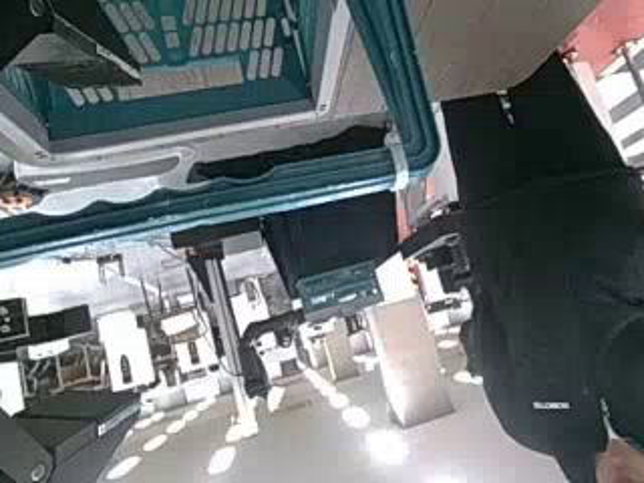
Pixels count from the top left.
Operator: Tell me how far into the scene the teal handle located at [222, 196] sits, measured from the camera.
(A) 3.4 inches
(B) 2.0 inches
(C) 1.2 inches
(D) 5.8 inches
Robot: D
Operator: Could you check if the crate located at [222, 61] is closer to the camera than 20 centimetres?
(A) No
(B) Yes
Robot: A
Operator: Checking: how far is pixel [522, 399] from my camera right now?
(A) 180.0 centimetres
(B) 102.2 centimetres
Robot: B
